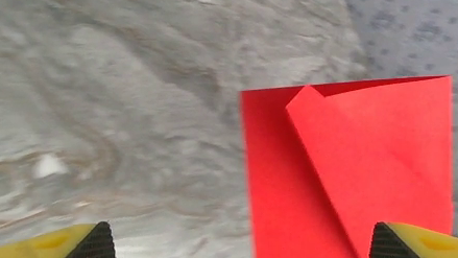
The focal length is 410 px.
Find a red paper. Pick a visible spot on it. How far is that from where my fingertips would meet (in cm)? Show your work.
Where the fingertips would meet: pixel (242, 245), depth: about 9.3 cm
Red paper: pixel (346, 158), depth: about 17.3 cm
Forward = object depth - fingertip depth = 17.3 - 9.3 = 8.0 cm
Right of the fingertips: about 4.5 cm
Down from the fingertips: about -0.7 cm
Distance = sqrt(forward^2 + right^2 + down^2) = sqrt(8.0^2 + 4.5^2 + (-0.7)^2) = 9.2 cm
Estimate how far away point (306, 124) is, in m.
0.16
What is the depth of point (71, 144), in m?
0.32
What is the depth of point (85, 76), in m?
0.35
